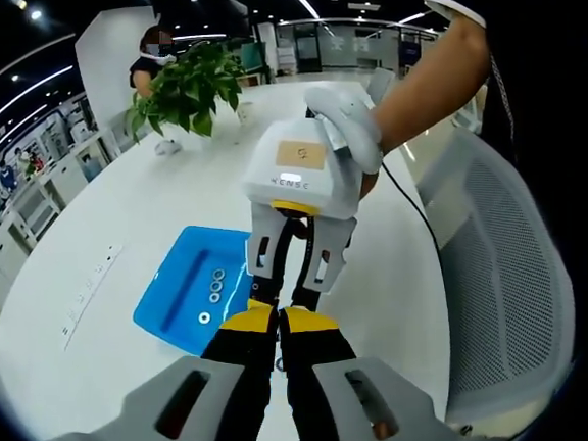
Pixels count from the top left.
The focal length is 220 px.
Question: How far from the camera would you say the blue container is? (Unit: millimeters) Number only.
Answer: 256

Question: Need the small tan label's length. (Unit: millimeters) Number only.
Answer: 25

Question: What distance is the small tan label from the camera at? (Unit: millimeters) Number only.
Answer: 110

